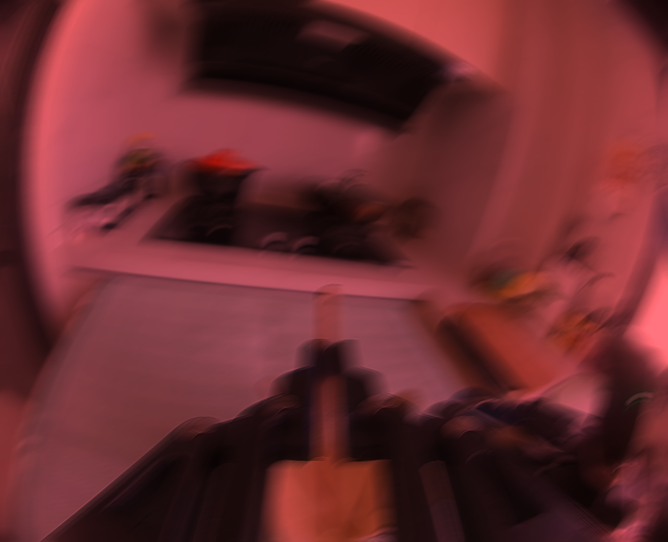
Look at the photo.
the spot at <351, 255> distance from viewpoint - 82.3 cm
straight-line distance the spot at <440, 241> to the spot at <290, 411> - 108.1 cm
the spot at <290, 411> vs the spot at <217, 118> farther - the spot at <217, 118>
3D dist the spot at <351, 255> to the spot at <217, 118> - 74.0 cm
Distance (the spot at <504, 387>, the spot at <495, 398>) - 5.5 cm
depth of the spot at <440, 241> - 104.4 cm
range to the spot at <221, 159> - 70.5 cm
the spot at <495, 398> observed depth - 48.5 cm
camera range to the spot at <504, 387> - 45.2 cm
